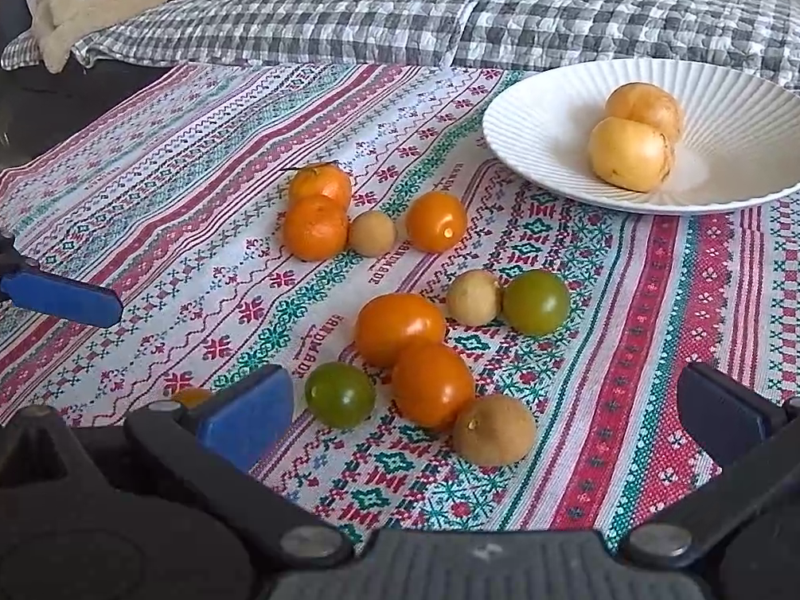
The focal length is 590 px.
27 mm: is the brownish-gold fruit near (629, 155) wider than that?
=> Yep
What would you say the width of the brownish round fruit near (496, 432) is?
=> 29 mm
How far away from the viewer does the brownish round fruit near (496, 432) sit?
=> 199 mm
